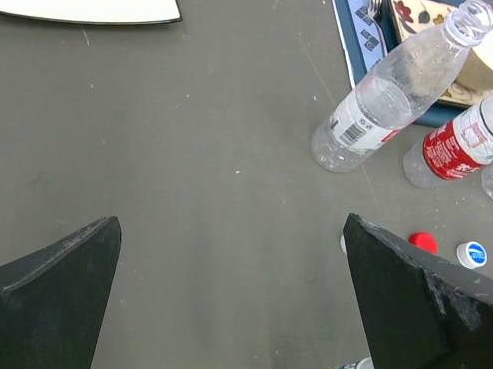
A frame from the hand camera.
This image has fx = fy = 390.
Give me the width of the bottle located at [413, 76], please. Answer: 6.1cm
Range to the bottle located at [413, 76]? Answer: 32.8cm
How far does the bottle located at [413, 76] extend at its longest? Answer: 22.1cm
